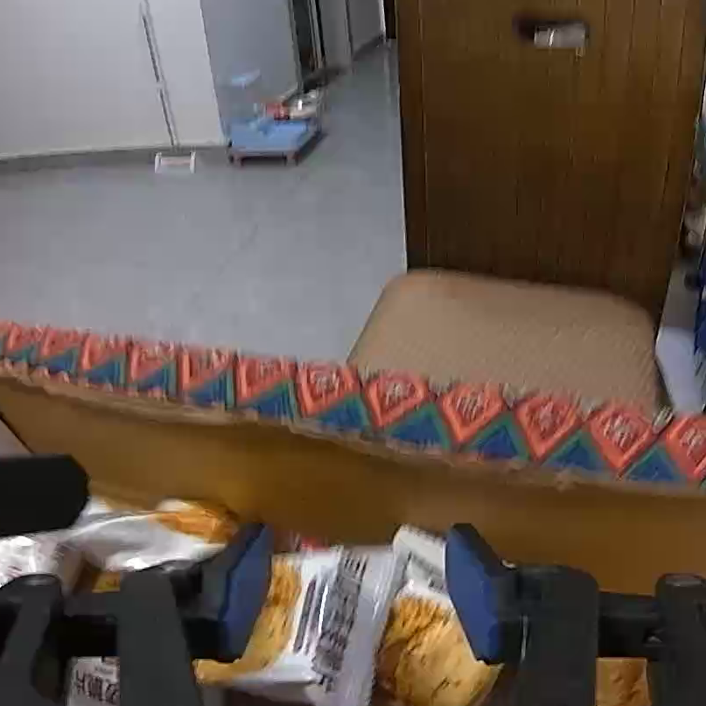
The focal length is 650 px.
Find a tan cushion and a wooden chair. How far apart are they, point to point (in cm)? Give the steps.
Tan cushion: pixel (507, 323), depth ≈ 80.5 cm
Wooden chair: pixel (542, 130), depth ≈ 74.7 cm
Gap in the image plane ≈ 24.3 cm
Depth gap = 80.5 - 74.7 = 5.8 cm
Straight-line distance = √(gap in the image plane² + depth gap²) = √(24.3² + 5.8²) = 25.0 cm
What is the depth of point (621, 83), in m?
0.68
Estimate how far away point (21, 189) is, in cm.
267.2
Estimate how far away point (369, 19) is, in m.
3.82
